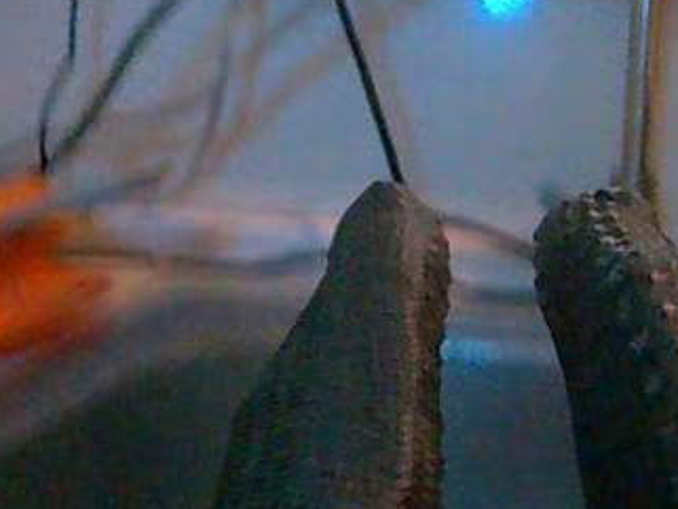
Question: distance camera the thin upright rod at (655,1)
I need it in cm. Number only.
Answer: 42.9

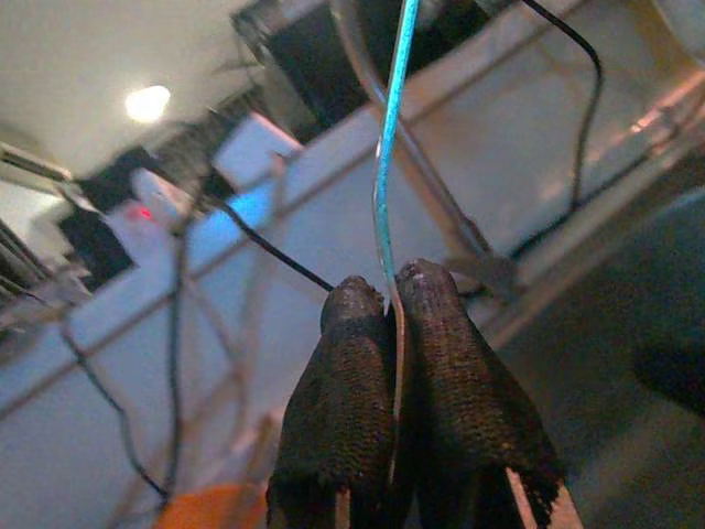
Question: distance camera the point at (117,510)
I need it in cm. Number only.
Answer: 40.9

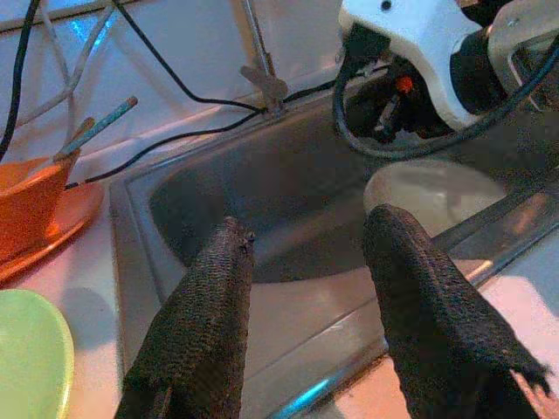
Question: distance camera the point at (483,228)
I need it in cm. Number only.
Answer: 16.5

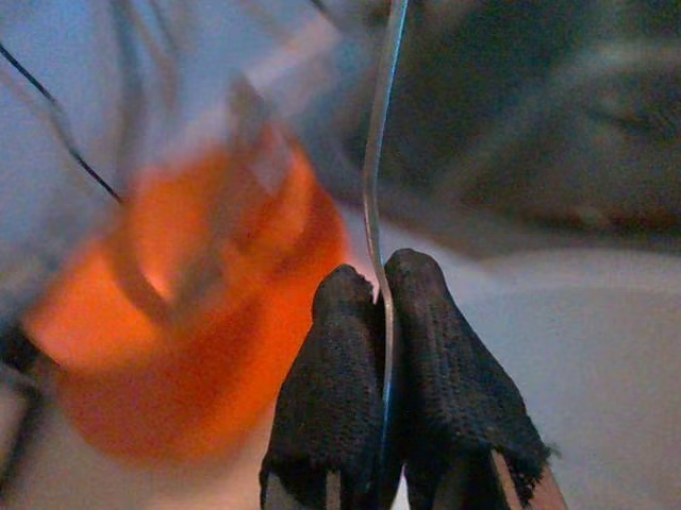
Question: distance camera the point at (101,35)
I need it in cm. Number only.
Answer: 34.8

